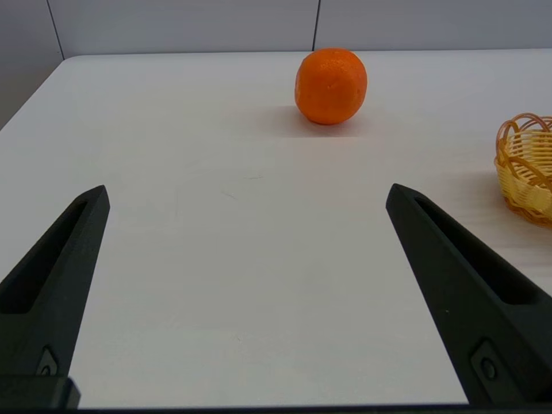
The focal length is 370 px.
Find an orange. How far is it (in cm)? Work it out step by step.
Location: (330, 75)
Edge pixels: (331, 48), (331, 124)
Size in the image = 124 - 48 = 76 px
Physical size: about 7.5 cm
Depth = focal length * physical size / size in the image = 370 * 7.5 / 76 = 36.5 cm
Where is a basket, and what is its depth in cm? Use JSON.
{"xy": [537, 151], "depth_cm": 31.2}
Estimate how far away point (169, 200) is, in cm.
31.5
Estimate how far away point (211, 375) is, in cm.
20.1
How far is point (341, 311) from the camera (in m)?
0.230
